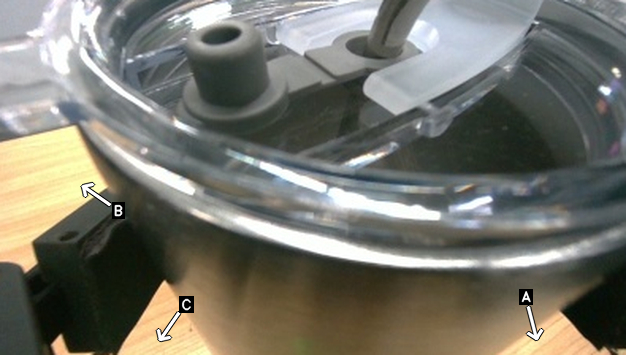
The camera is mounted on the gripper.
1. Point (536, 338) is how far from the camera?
~232 mm.
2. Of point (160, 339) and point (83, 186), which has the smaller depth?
Point (160, 339).
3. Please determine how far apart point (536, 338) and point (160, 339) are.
~258 mm.
